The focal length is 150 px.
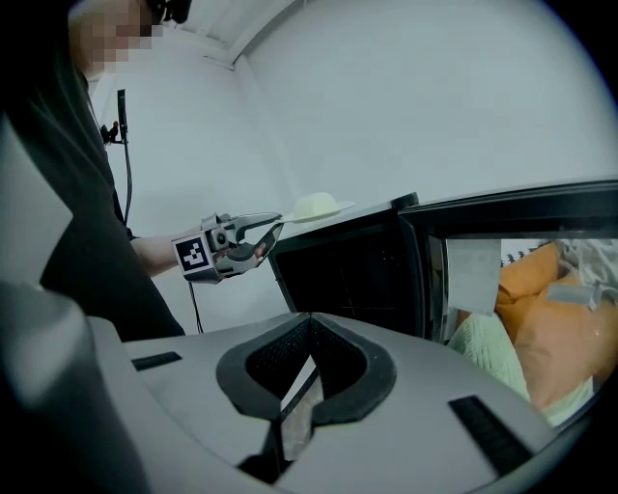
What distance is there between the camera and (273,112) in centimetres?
80.6

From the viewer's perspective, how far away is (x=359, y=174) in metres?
0.675

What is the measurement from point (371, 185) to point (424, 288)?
632mm

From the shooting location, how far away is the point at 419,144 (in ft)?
1.584

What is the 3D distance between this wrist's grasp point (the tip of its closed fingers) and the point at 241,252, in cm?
16.1

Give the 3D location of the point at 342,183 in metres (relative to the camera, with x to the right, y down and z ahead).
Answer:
(0.171, -0.319, 0.735)

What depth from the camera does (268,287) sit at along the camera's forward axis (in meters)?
0.772

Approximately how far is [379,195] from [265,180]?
700 mm

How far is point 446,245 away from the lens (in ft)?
0.455

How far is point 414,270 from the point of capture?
6.26 inches

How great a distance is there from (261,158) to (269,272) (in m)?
0.753

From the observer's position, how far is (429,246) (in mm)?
144

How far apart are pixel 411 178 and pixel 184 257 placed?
811 mm

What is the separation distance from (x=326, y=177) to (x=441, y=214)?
2.428ft

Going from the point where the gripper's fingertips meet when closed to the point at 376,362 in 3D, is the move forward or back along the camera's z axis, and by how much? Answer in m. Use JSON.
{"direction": "back", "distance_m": 0.059}

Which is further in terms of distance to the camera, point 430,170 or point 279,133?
point 279,133

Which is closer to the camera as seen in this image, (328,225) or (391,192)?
(328,225)

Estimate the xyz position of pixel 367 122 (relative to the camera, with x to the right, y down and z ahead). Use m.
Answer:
(0.282, -0.600, 0.568)

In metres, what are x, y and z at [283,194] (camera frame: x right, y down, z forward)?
(-0.177, -0.328, 0.933)

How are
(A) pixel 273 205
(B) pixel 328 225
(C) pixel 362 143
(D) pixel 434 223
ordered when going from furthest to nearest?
(A) pixel 273 205
(C) pixel 362 143
(B) pixel 328 225
(D) pixel 434 223

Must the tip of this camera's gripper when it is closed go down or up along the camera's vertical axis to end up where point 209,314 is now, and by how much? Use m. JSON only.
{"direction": "down", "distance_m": 0.253}

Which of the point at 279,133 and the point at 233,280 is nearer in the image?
the point at 233,280

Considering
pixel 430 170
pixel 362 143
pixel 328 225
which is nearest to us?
pixel 328 225

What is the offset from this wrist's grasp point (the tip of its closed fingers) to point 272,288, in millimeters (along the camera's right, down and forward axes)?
(-203, 197, 684)

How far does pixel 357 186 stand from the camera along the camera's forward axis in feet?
2.293

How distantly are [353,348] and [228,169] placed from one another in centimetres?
93.3

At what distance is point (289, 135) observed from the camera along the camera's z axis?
80.6cm
